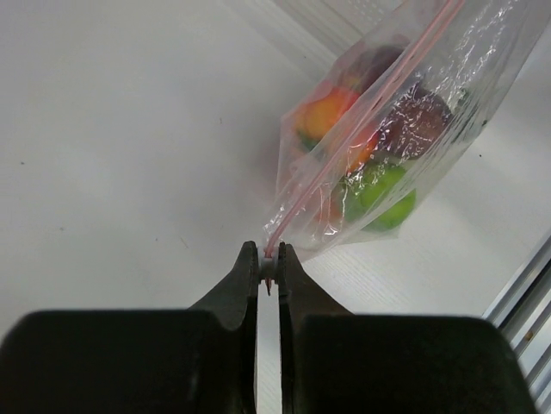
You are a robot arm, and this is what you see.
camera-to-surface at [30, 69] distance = 0.407 meters
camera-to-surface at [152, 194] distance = 0.394 meters
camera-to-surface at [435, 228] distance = 0.412 meters
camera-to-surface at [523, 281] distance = 0.412 meters
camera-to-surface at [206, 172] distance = 0.403 meters
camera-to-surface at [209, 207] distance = 0.396 meters
